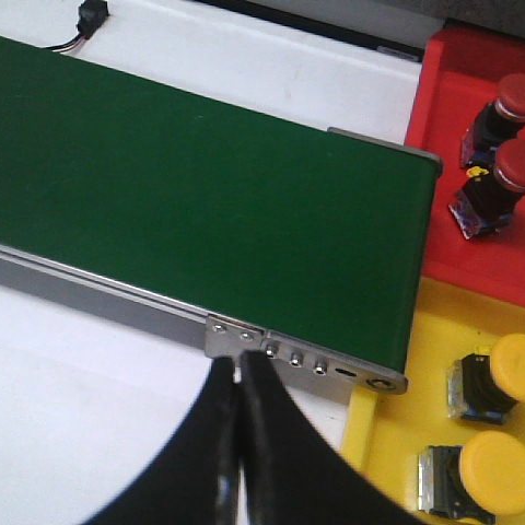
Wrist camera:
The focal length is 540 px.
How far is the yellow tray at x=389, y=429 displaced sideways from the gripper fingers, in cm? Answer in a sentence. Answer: The side offset from the fingertips to the yellow tray at x=389, y=429 works out to 9 centimeters to the right.
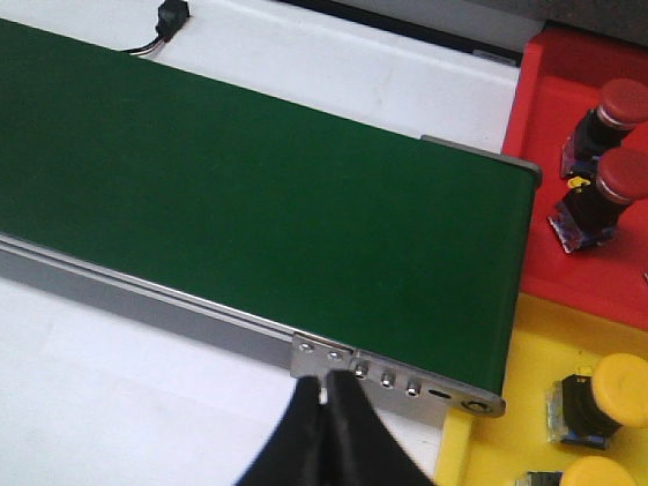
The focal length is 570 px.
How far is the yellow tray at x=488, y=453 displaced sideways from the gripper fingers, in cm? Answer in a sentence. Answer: The side offset from the fingertips to the yellow tray at x=488, y=453 works out to 9 centimeters to the right.
